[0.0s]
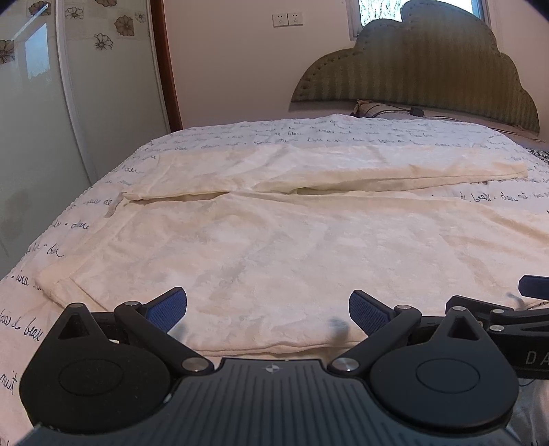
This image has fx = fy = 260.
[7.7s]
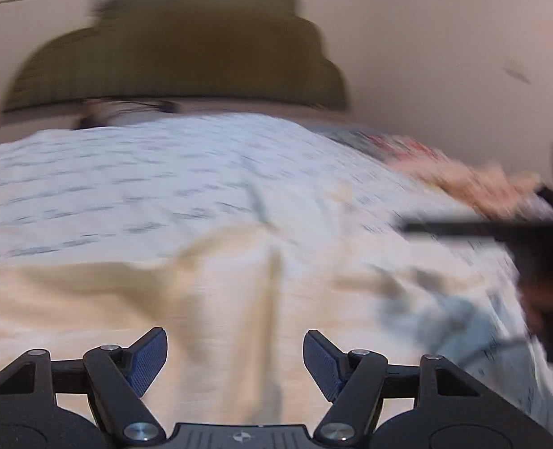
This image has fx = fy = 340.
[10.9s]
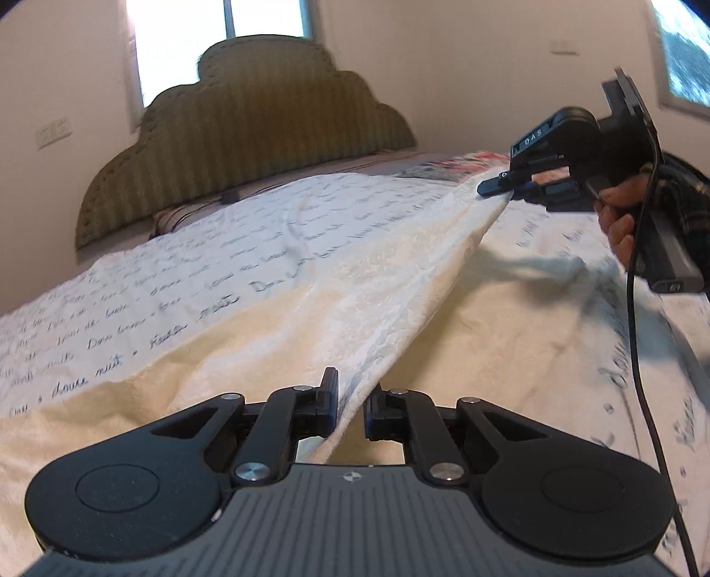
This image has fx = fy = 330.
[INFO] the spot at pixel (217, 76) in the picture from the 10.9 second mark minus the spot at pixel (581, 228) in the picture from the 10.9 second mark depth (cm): 79.9
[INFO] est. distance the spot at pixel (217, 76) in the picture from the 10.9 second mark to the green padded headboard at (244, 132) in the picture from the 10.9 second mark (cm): 31.9
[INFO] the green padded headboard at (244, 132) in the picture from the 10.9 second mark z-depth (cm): 135.4
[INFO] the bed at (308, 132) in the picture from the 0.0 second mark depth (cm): 59.4
